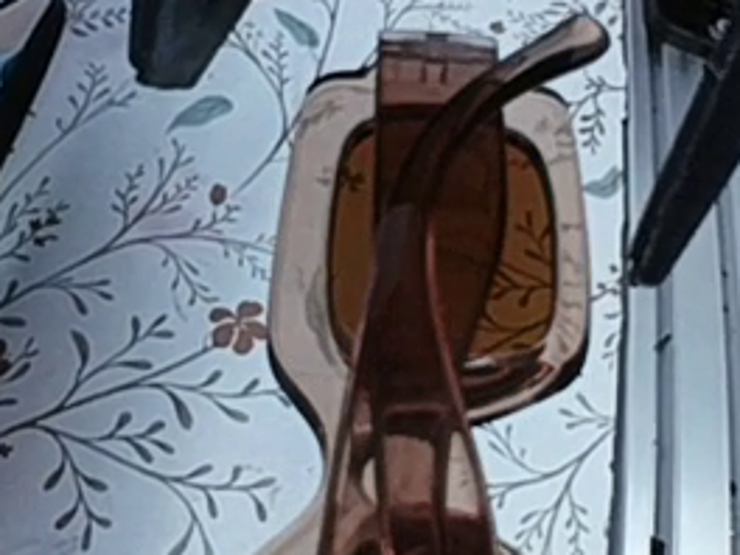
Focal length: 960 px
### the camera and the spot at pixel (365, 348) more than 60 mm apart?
Yep.

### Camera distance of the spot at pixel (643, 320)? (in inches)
12.6 in.

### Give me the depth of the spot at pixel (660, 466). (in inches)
11.3 in.

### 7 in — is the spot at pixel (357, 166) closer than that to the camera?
Yep.

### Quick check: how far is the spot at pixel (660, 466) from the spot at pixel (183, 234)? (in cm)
16.5 cm.

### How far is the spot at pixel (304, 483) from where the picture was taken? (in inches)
10.0 in.

